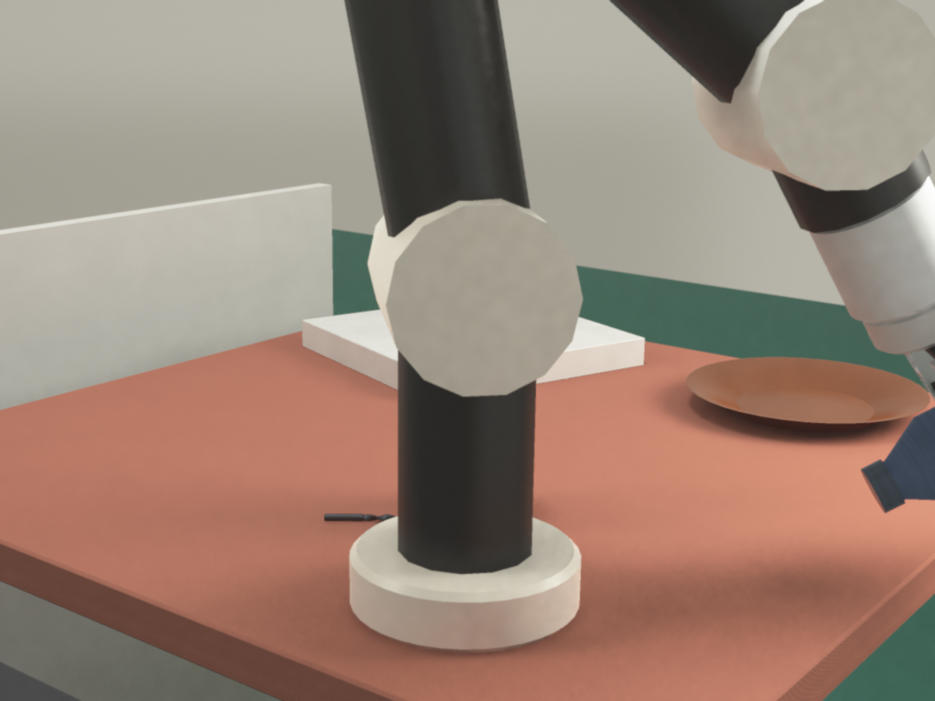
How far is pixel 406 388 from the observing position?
0.76 m

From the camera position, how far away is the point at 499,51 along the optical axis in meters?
0.71

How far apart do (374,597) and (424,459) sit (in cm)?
8.0

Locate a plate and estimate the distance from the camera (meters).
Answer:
(807, 392), 1.227 meters

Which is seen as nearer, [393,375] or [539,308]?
[539,308]

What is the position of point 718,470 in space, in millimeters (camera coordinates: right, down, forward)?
(186, 89, 1037)

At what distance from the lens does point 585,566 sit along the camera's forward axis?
862 millimetres

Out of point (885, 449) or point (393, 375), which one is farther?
point (393, 375)

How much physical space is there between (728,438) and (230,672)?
49.0cm

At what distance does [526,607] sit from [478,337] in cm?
15.0

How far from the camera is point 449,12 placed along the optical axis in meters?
0.69

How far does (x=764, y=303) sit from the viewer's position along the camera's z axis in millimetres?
5593

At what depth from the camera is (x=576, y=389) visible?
4.080 feet

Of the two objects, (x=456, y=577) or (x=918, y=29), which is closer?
(x=918, y=29)

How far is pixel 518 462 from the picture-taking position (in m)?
0.76

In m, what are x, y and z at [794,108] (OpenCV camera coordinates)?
(0.165, -0.122, 0.707)

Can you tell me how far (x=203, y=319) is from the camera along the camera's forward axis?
1520 millimetres

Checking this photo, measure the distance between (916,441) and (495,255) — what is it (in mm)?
294
